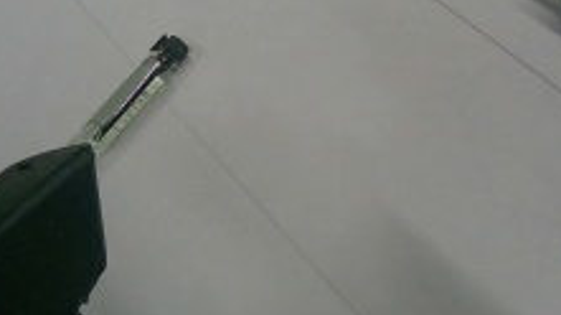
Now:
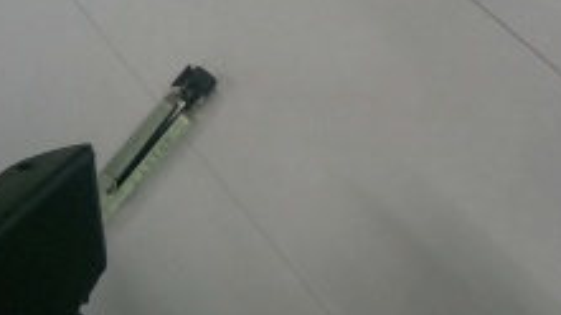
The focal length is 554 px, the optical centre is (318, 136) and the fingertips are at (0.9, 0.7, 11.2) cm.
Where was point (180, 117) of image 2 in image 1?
[156, 77]
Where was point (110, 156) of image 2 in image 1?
[96, 109]
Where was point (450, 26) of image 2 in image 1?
[388, 0]
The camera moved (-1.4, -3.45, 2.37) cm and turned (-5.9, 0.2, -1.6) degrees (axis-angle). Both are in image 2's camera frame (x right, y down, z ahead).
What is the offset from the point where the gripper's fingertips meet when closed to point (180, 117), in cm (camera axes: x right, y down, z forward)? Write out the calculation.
Match in image 1: (156, 77)
Lens distortion: small
Corrected for the turn = (156, 77) rotated by (5.9, -0.2, 1.6) degrees = (154, 14)
Shift in y = 14 - 117 = -103 px
Pixels from centre = 14 - 136 = -122 px
Depth = (focal length · move down - pixels from centre · move ahead) / shift = (554 · (-3.45) - (-122) · 2.37) / (-103) = (-1911.3 - (-289.14)) / (-103) = -1622.16 / (-103) = 15.7 cm
Right of the camera = (x - centre x) · depth / focal length = (180 - 318) · 15.7 / 554 = -3.9 cm
Down from the camera = (y - centre y) · depth / focal length = (117 - 136) · 15.7 / 554 = -0.5 cm
Offset = (right, down, depth) - fingertips = (-3.9, -0.5, 15.7) - (0.9, 0.7, 11.2) = (-4.8, -1.2, 4.5) cm
Would the fingertips close on that exact spot? no
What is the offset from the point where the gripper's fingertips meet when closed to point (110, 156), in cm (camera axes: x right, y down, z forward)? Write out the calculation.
Match in image 1: (96, 109)
Lens distortion: small
Corrected for the turn = (96, 109) rotated by (5.9, -0.2, 1.6) degrees = (93, 45)
Shift in y = 45 - 156 = -111 px
Pixels from centre = 45 - 136 = -91 px
Depth = (focal length · move down - pixels from centre · move ahead) / shift = (554 · (-3.45) - (-91) · 2.37) / (-111) = (-1911.3 - (-215.67)) / (-111) = -1695.63 / (-111) = 15.3 cm
Right of the camera = (x - centre x) · depth / focal length = (110 - 318) · 15.3 / 554 = -5.7 cm
Down from the camera = (y - centre y) · depth / focal length = (156 - 136) · 15.3 / 554 = 0.6 cm
Offset = (right, down, depth) - fingertips = (-5.7, 0.6, 15.3) - (0.9, 0.7, 11.2) = (-6.6, -0.1, 4.1) cm
Would the fingertips close on that exact spot? no
